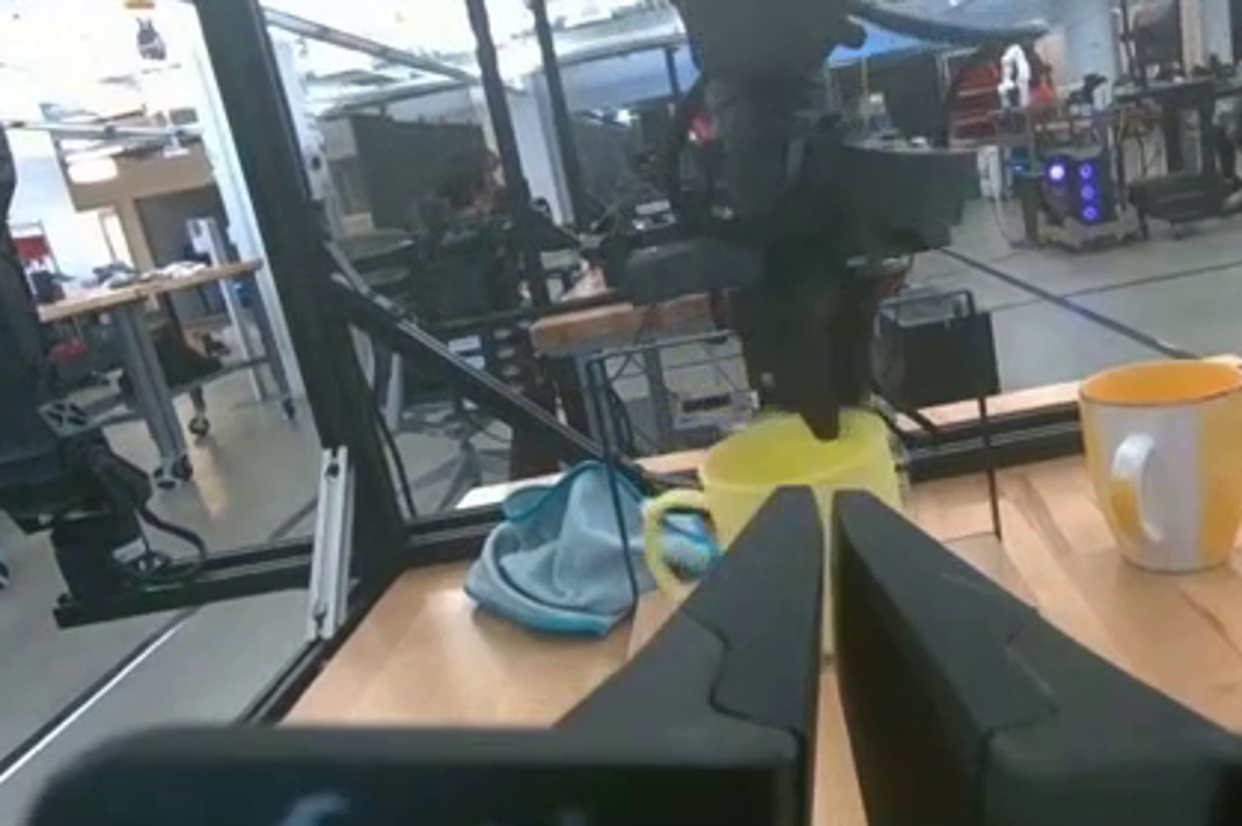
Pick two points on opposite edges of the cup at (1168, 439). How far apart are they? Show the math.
True size ≈ 12.2 cm
Endpoints: (1161, 364), (1182, 571)
Apparent size = √((1182 - 1161)² + (571 - 364)²) = 208 px
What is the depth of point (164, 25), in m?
3.97
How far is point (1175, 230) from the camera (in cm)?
487.6
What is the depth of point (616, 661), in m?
0.55
